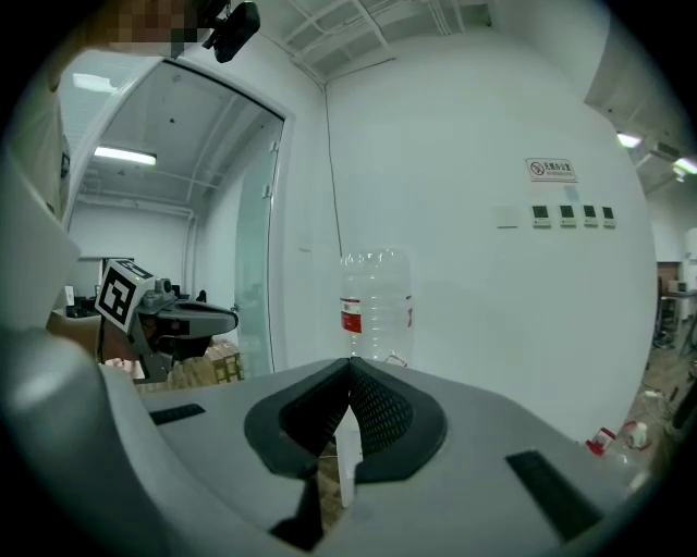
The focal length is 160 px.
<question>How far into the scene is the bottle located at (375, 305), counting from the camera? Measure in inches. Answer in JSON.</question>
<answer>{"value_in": 18.2}</answer>
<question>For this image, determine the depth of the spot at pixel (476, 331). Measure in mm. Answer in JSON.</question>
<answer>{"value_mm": 548}</answer>
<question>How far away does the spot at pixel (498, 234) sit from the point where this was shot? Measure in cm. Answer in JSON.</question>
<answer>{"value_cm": 50.5}</answer>
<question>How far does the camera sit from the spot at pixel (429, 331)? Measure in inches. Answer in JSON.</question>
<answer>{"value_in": 25.6}</answer>
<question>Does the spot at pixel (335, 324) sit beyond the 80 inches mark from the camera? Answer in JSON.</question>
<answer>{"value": false}</answer>
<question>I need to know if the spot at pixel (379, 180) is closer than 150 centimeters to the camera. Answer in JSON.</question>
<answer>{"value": true}</answer>
